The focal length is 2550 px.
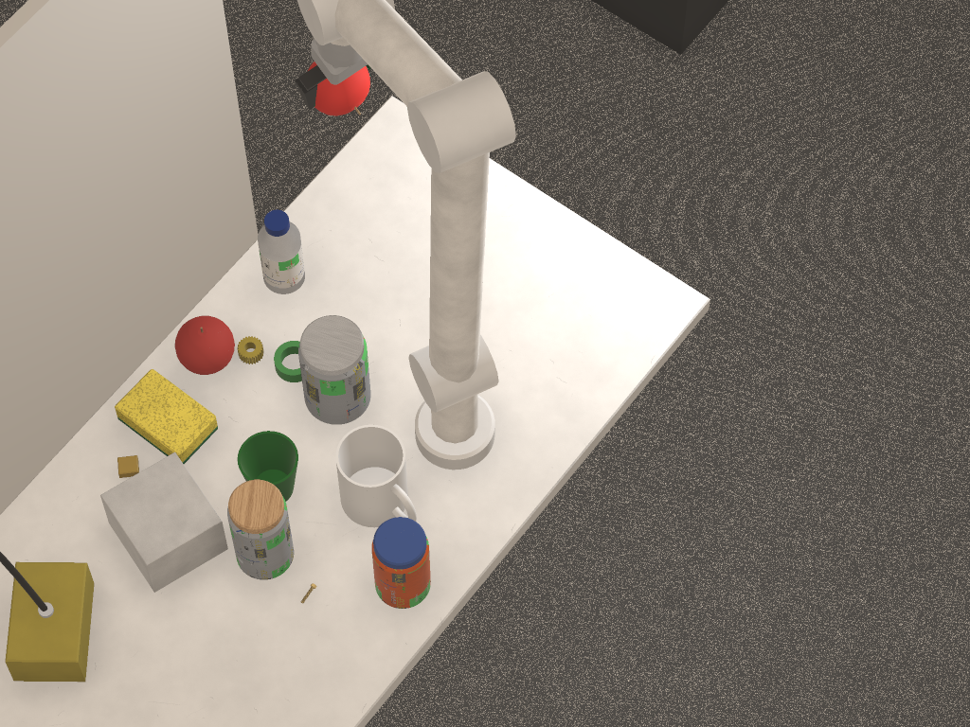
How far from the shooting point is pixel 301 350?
9.755 ft

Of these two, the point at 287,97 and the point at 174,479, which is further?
the point at 287,97

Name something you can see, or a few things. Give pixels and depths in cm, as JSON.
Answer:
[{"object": "bottle", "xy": [280, 254], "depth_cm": 308.5}, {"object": "gear", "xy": [252, 355], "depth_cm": 310.9}]

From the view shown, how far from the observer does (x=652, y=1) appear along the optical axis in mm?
4335

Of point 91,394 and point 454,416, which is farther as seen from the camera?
point 91,394

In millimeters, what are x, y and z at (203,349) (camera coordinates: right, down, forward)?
(-338, -16, 3062)

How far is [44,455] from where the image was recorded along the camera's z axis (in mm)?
3784

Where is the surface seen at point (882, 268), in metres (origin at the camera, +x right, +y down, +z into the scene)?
(0.655, -0.157, 4.205)

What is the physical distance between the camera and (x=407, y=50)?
246.8cm

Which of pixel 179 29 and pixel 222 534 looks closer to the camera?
pixel 222 534

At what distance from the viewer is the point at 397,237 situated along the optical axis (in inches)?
126.29

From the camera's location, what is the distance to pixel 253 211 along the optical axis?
392.3 cm

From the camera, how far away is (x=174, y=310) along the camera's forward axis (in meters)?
3.883

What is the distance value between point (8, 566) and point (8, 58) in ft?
2.100

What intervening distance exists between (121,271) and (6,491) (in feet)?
1.247

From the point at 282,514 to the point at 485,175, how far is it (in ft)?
1.874

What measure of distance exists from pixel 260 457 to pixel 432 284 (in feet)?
1.400

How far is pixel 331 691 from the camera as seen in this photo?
2921mm
